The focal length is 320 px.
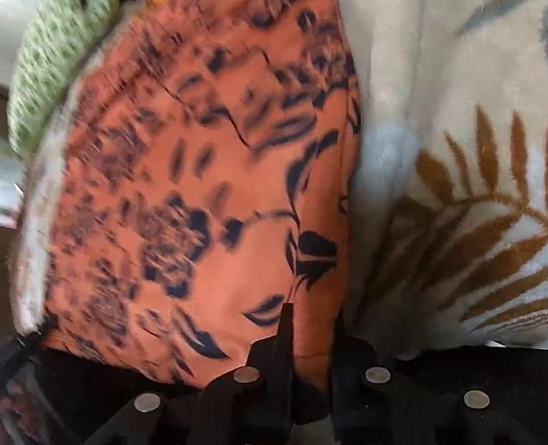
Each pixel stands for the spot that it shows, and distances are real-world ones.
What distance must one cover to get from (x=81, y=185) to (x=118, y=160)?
0.114 metres

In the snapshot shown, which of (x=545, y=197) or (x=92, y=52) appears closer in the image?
(x=545, y=197)

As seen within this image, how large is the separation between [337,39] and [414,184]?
100mm

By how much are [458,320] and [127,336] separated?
24.2 cm

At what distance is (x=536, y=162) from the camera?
9.5 cm

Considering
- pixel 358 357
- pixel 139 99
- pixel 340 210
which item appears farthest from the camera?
pixel 139 99

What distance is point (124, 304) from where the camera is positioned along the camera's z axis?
24.0 centimetres

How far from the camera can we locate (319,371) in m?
0.087

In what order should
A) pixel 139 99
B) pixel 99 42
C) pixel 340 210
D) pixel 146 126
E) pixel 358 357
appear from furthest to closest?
pixel 99 42
pixel 139 99
pixel 146 126
pixel 340 210
pixel 358 357

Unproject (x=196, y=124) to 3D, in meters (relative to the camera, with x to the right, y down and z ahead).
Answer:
(-0.055, -0.069, 0.216)

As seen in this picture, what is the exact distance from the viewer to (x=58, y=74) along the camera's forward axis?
59.9 centimetres

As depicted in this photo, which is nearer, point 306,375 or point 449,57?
point 306,375

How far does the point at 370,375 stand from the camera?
0.074 m

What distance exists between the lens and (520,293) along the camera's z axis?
0.103 m

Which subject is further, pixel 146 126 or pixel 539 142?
pixel 146 126

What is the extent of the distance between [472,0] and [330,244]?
0.146 meters

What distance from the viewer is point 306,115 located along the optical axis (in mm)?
159

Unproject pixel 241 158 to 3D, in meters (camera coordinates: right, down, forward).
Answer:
(-0.019, -0.036, 0.181)

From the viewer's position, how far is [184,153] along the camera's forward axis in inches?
8.48

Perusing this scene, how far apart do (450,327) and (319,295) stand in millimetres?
77

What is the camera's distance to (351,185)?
0.444 feet

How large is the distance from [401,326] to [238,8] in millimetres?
282

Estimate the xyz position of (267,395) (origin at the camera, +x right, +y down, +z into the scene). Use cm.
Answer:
(-0.3, 4.4, 7.4)
